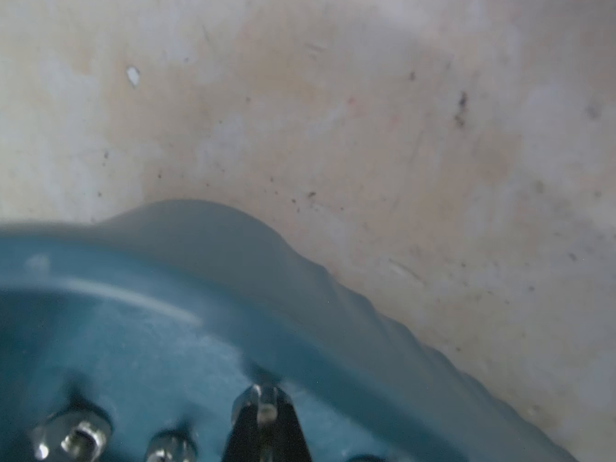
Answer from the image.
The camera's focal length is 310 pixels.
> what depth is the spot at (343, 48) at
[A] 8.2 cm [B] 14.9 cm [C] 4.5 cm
[A]
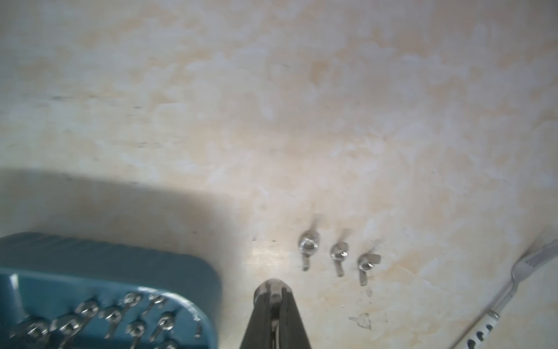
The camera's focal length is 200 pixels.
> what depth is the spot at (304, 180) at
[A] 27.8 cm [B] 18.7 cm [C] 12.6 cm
[B]
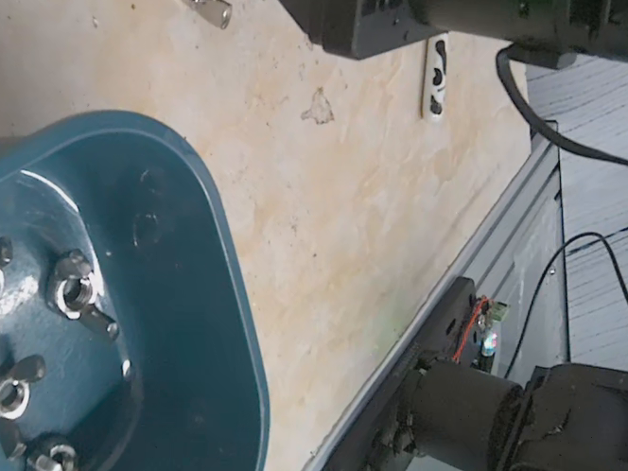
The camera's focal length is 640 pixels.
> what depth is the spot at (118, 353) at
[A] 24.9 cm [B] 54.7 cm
[A]
